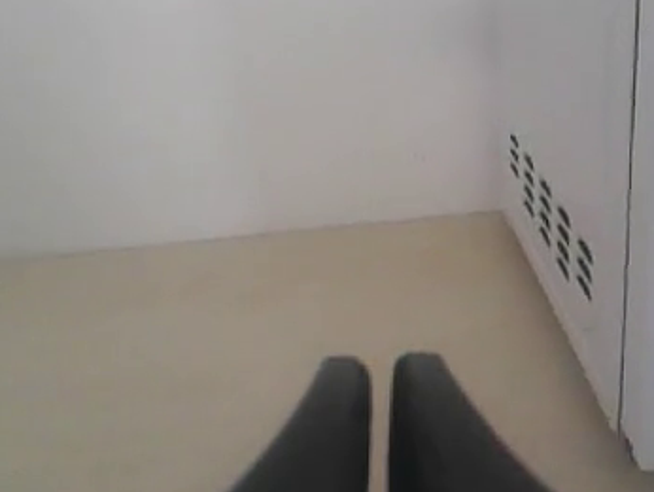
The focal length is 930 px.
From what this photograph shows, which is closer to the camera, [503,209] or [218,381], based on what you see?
[218,381]

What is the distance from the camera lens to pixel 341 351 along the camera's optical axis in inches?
20.80

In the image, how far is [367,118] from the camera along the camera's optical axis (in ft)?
2.03

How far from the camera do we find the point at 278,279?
0.61 m

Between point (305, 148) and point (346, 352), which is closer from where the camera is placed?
point (346, 352)

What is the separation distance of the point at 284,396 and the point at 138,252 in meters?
0.22

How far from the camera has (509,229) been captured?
2.094ft

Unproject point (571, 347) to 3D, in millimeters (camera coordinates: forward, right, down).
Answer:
(507, 135, 56)

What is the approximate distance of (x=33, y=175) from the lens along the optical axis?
2.059ft

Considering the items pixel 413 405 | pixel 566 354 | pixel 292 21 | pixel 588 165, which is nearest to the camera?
pixel 413 405

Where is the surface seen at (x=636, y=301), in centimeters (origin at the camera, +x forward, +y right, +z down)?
(36.8, 12.4, 2.2)

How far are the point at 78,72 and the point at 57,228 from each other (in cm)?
11.3

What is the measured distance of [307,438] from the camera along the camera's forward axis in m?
0.09

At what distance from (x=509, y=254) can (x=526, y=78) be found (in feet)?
0.44

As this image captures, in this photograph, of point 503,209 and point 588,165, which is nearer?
point 588,165

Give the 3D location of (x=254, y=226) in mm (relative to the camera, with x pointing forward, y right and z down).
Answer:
(655, -51, -14)

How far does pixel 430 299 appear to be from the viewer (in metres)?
0.57

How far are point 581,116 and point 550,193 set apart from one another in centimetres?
7.9

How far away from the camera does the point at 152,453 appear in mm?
467

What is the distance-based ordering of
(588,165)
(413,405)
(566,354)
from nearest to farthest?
(413,405) → (588,165) → (566,354)

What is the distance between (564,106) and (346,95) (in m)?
0.20

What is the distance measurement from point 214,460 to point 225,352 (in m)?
0.09

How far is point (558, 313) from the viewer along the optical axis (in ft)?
1.64
